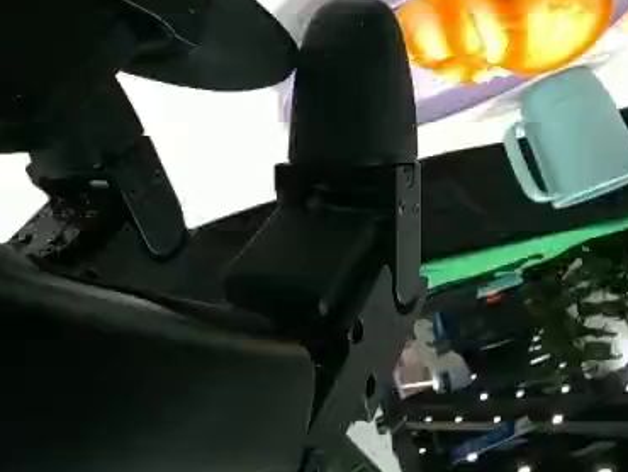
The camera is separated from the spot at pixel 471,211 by 38 inches.
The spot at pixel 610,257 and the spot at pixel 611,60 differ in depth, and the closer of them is the spot at pixel 611,60.
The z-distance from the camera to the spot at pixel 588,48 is 12 inches.
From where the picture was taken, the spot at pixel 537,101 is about 21 inches away.
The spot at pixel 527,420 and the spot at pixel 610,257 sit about 65 inches from each other.
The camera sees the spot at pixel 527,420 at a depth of 192 inches.
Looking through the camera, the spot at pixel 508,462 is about 192 inches away.
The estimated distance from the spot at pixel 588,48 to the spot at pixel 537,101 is 9 inches.
